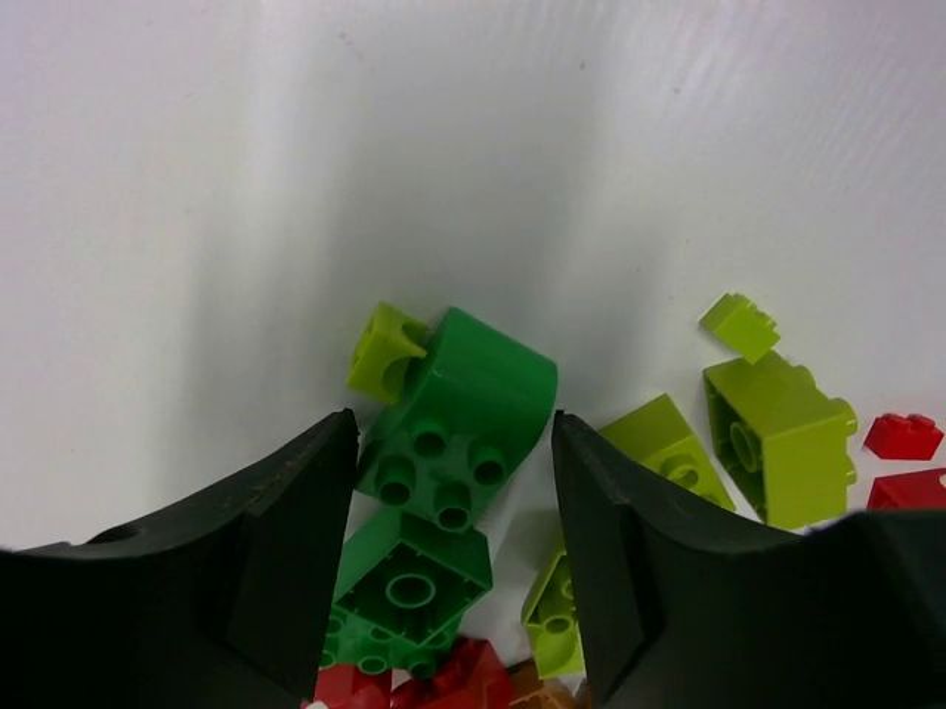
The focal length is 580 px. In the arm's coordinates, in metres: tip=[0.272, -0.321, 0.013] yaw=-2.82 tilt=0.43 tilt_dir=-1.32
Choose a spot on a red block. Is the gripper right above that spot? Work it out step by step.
Red block: pixel (897, 439)
Going straight down, the gripper lands at: (452, 426)
Offset right in the image ≈ 0.125 m
Offset up in the image ≈ -0.011 m
Image right, in the arm's axes = (cos(yaw), sin(yaw)) = (cos(-2.82), sin(-2.82)) = (-0.949, -0.316)
Image up, in the arm's axes = (-sin(yaw), cos(yaw)) = (0.316, -0.949)
Move = offset right · image right + offset up · image up = 0.125 · (-0.949, -0.316) + (-0.011) · (0.316, -0.949) = (-0.122, -0.029) m
Target = tip + move = (0.272, -0.321) + (-0.122, -0.029) = (0.150, -0.350) m
Length of the move = √((-0.122)² + (-0.029)²) = 0.125 m
Lined up (within 0.02 m)? 0.125 ≥ 0.02, so no
